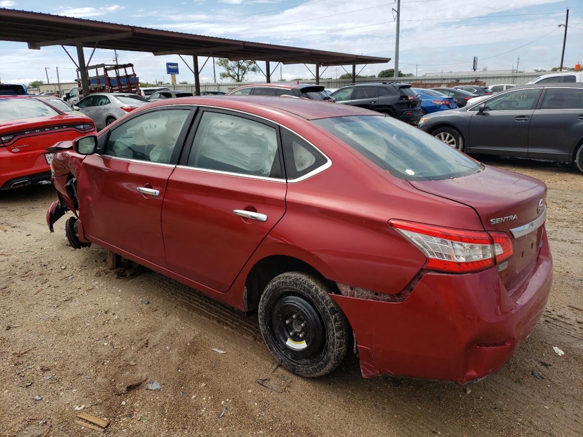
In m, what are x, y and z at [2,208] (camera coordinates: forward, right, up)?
(6.25, -4.32, 0.15)

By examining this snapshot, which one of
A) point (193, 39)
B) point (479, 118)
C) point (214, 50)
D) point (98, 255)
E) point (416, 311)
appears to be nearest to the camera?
point (416, 311)

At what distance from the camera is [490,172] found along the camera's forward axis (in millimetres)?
2646

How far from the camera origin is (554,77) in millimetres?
13945

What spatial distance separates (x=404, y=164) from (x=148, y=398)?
1.97 metres

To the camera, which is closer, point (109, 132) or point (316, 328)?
point (316, 328)

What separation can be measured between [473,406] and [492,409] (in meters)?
0.09

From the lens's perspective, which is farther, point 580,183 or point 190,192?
point 580,183

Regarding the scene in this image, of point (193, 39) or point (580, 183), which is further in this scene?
point (193, 39)

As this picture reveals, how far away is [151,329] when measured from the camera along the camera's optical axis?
10.0 feet

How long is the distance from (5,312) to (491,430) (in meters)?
3.48

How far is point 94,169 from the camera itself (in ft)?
11.6

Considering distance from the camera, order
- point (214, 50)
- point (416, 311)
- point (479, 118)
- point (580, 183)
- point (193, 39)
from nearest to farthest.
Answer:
point (416, 311) < point (580, 183) < point (479, 118) < point (193, 39) < point (214, 50)

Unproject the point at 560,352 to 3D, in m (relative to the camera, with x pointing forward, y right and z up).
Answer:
(2.75, 1.76, -0.88)

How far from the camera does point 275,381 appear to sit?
8.22 feet

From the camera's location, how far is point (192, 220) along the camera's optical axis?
108 inches

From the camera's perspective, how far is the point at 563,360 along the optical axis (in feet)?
8.75

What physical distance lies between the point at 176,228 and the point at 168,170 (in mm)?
433

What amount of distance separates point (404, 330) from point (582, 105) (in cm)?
768

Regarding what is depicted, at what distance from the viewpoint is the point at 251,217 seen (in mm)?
2426

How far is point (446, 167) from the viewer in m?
2.54

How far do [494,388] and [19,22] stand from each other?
15.1m

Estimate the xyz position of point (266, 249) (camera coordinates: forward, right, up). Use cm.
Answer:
(238, -14, -17)
